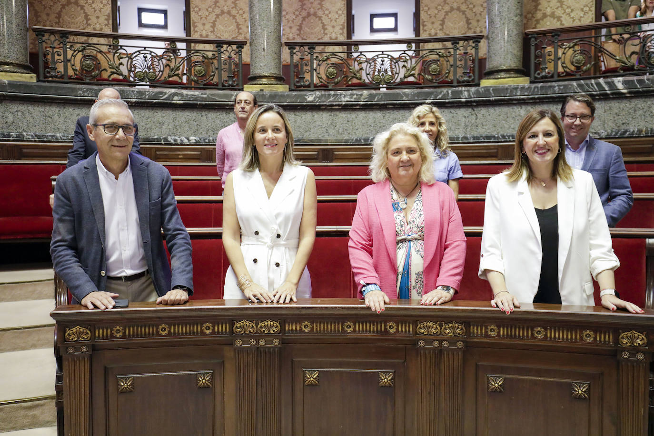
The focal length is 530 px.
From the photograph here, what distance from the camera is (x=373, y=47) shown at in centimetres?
844

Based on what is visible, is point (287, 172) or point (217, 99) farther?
point (217, 99)

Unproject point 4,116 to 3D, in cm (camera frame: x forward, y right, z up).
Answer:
(468, -285, 89)

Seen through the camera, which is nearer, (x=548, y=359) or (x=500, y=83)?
(x=548, y=359)

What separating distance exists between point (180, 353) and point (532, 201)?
1.13 m

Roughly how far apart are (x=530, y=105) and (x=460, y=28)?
3106mm

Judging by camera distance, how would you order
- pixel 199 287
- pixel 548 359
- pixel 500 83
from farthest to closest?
pixel 500 83 → pixel 199 287 → pixel 548 359

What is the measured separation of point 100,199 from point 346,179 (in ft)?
7.04

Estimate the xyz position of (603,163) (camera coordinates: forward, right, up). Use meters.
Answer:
(2.24, 1.17, 0.23)

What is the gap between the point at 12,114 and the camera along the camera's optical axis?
4707 mm

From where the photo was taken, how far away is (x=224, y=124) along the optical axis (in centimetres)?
534

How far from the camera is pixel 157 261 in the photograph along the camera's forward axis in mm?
1655

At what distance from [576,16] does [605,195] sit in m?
5.93

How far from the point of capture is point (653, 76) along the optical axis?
458 cm

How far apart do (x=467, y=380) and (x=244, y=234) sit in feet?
2.85

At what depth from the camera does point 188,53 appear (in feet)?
19.8

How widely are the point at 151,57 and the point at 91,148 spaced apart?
3223 mm

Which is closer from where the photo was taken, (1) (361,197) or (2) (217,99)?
(1) (361,197)

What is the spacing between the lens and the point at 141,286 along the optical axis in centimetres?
167

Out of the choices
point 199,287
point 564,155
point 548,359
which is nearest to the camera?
point 548,359

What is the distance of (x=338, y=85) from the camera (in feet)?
22.5

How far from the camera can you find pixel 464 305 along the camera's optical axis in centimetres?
143

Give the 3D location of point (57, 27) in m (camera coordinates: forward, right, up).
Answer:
(7.29, -3.71, 2.62)
